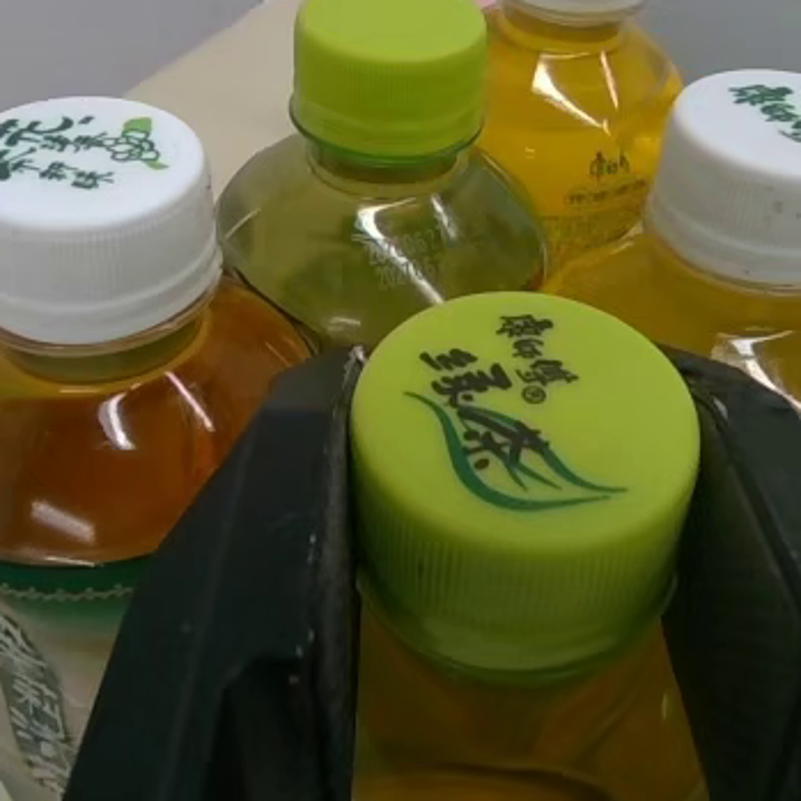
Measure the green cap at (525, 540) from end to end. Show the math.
Real span ≈ 3.7 cm
Opposite edges: (525, 292), (525, 680)
Span in pixels = 680 - 292 = 388 px
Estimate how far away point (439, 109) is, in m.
0.135
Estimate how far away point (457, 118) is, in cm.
13.9
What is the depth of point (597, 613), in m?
0.073
